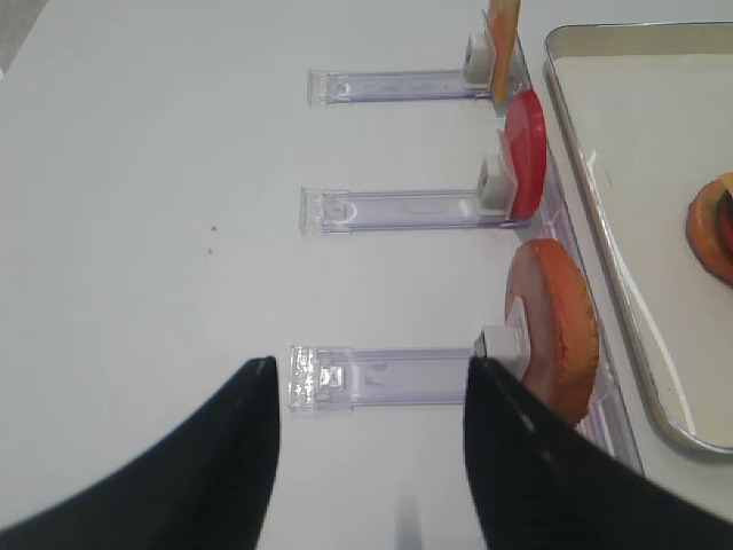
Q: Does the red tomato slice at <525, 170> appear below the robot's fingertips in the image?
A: no
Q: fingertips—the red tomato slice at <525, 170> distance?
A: ~26 cm
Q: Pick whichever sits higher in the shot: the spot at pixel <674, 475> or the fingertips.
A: the fingertips
